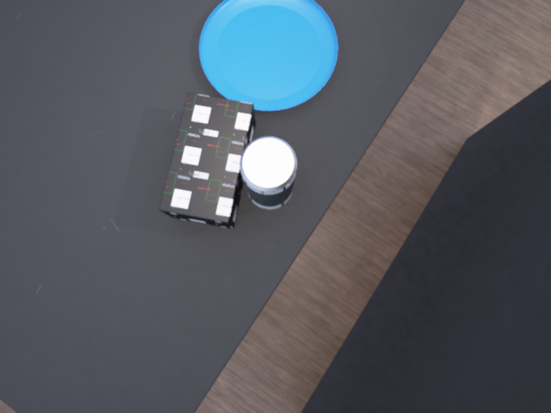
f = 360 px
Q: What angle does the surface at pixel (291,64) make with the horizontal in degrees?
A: 0
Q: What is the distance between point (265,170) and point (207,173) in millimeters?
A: 96
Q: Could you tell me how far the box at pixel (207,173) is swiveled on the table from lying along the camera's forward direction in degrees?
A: 11
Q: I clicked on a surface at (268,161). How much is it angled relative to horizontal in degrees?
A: 0
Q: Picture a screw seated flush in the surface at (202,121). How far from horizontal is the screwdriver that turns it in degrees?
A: 90
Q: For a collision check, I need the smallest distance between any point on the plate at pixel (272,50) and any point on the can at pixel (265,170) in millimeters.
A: 80
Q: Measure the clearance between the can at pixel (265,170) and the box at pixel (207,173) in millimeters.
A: 6
